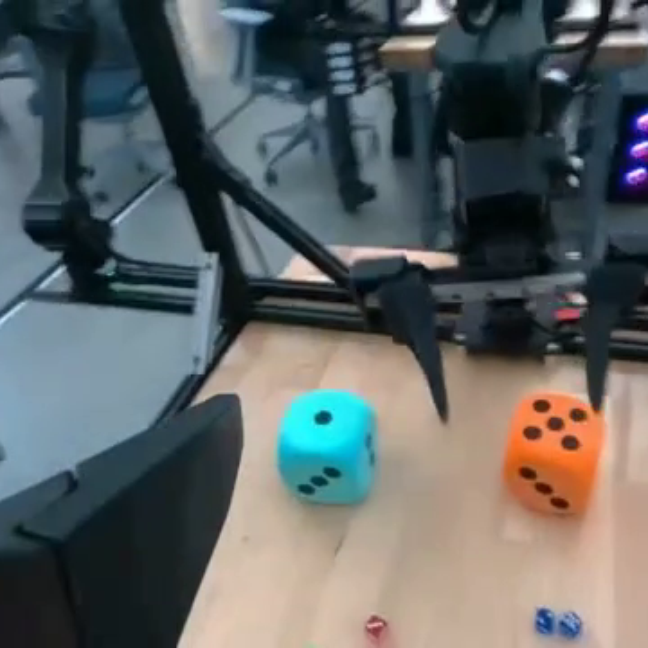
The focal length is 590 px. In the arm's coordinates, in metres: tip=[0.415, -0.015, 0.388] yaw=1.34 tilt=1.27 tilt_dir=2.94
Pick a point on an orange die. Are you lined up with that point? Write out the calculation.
Orange die: at (553, 447)
Spot straight below the gripper: below the picture
Offset right in the picture: about 0.088 m
Offset up in the picture: about 0.249 m
Picture right, in the arm's axes = (cos(yaw), sin(yaw)) = (cos(1.34), sin(1.34)) = (0.229, 0.973)
Picture up, in the arm's axes = (-sin(yaw), cos(yaw)) = (-0.973, 0.229)
Move = offset right * picture right + offset up * picture up = 0.088 * (0.229, 0.973) + 0.249 * (-0.973, 0.229) = (-0.222, 0.143) m
Goal = tip + move = (0.415, -0.015) + (-0.222, 0.143) = (0.193, 0.128) m
Length of the move = sqrt((-0.222)^2 + 0.143^2) = 0.264 m
Lined up (within 0.02 m)? 0.264 >= 0.02, so no
